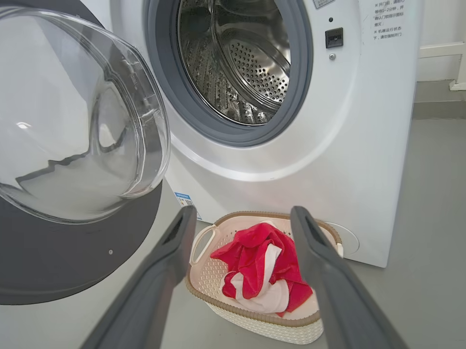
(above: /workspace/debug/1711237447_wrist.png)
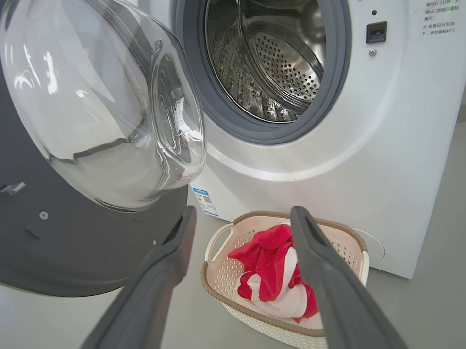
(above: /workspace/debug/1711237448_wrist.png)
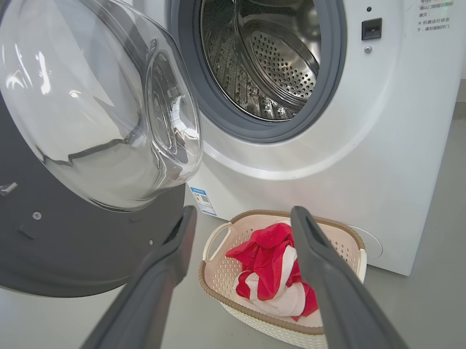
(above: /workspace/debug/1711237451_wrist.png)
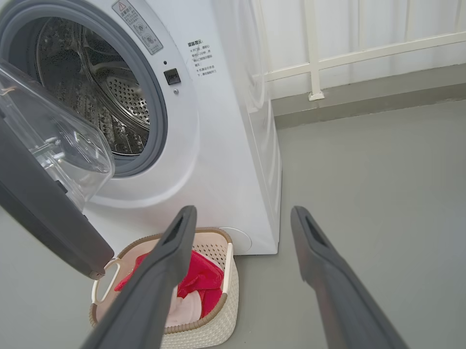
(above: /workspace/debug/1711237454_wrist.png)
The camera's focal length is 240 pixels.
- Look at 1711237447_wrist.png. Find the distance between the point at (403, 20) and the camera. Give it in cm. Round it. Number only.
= 24
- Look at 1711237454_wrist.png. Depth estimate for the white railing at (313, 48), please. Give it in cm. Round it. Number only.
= 102
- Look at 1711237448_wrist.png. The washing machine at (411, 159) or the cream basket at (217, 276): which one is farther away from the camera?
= cream basket
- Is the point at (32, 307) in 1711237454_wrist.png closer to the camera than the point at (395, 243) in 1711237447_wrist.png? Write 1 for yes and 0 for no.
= 0
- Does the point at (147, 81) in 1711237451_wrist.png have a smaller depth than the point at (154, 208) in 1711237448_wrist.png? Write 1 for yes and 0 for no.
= 1
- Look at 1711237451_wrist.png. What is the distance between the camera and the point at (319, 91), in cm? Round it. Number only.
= 35
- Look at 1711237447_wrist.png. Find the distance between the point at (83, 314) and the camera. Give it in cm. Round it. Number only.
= 61
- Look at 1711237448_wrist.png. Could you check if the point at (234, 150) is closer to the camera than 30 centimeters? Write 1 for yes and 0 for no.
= 0
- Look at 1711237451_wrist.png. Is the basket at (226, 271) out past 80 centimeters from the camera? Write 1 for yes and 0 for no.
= 0
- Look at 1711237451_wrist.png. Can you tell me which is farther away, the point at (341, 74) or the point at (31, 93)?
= point at (341, 74)
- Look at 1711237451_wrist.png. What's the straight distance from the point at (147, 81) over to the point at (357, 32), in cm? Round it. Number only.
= 26
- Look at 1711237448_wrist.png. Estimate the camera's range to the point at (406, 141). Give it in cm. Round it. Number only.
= 31
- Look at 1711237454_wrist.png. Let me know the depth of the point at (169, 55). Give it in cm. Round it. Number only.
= 36
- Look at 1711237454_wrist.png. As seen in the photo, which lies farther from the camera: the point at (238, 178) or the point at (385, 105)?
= point at (385, 105)
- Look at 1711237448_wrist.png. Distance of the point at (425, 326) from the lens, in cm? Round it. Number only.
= 39
